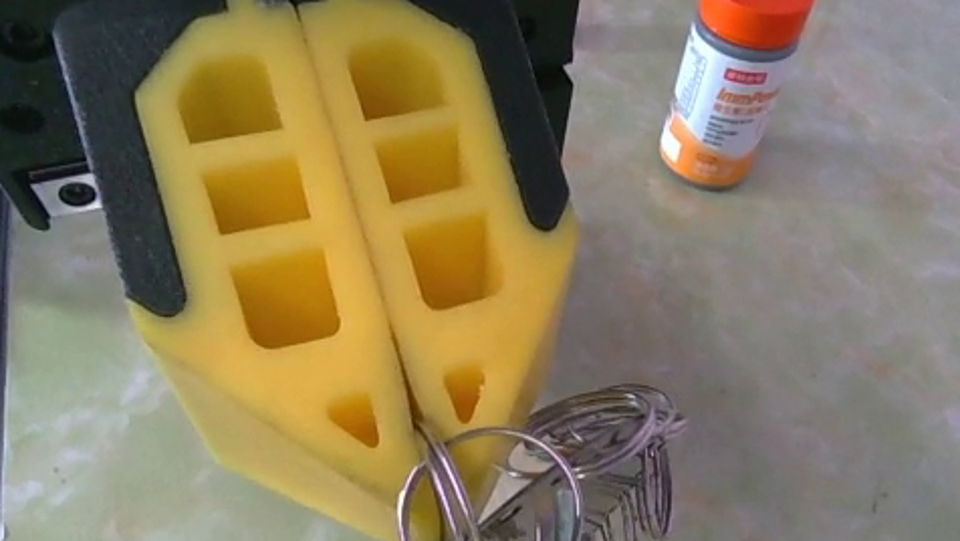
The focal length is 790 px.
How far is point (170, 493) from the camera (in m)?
0.302
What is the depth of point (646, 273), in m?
0.395
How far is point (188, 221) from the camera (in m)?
0.084
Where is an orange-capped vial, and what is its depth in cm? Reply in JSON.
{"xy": [757, 1], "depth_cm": 35.5}
